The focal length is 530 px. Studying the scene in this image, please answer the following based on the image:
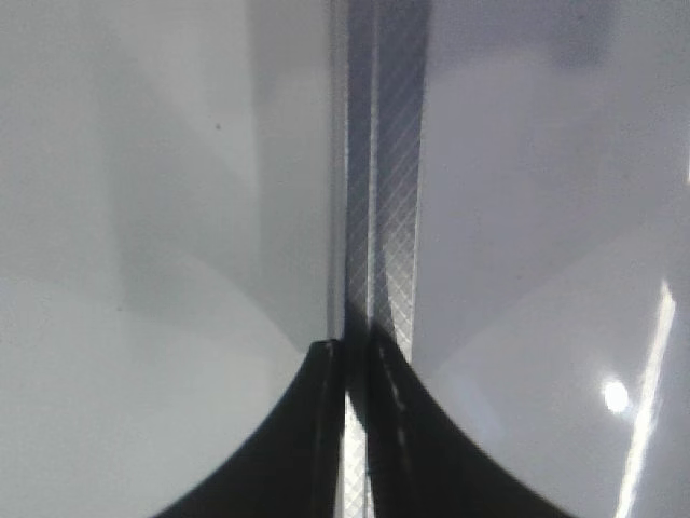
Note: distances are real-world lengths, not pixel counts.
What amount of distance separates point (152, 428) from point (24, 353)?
0.146 feet

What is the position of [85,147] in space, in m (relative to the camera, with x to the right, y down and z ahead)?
(-0.066, -0.024, 0.136)

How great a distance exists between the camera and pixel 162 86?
0.134 m

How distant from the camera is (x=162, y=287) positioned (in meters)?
0.153

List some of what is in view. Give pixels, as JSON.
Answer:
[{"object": "grey frame strip", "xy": [394, 195]}]

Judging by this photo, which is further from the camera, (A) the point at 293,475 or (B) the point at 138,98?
(B) the point at 138,98

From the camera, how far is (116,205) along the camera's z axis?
0.143 m

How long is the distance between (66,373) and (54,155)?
65 mm

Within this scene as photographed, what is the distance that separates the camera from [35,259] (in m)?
0.145

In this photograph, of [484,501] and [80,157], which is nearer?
[484,501]

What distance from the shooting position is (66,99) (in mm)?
132

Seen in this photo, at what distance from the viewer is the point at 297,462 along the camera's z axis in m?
0.073

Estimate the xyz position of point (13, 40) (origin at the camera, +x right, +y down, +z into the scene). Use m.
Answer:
(-0.080, -0.048, 0.128)

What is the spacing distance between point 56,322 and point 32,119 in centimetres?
5.7

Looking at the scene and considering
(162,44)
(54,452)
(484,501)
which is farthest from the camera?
(54,452)

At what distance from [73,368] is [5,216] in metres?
0.048

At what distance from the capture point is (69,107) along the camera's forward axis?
5.21 inches

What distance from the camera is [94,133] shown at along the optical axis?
13.5 cm
